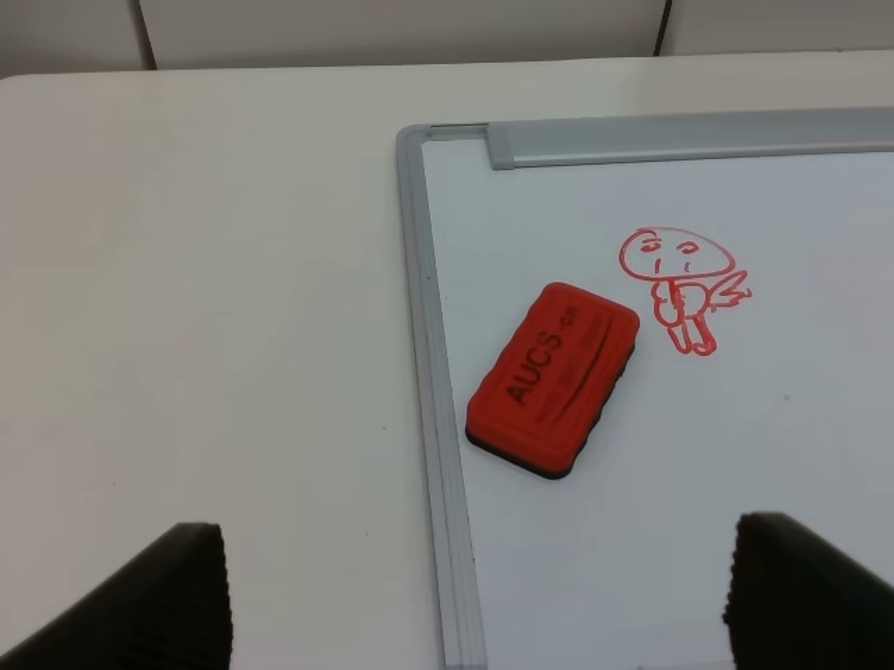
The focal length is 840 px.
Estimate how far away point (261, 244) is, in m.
0.52
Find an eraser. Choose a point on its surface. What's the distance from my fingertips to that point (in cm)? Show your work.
Where the fingertips would meet: pixel (478, 546), depth: about 12.4 cm
Eraser: pixel (555, 378), depth: about 43.0 cm
Forward = object depth - fingertip depth = 43.0 - 12.4 = 30.6 cm
Right of the fingertips: about 4.8 cm
Down from the fingertips: about -1.0 cm
Distance = sqrt(forward^2 + right^2 + down^2) = sqrt(30.6^2 + 4.8^2 + (-1.0)^2) = 31.0 cm
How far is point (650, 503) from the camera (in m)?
0.41
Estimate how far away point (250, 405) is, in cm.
44.2
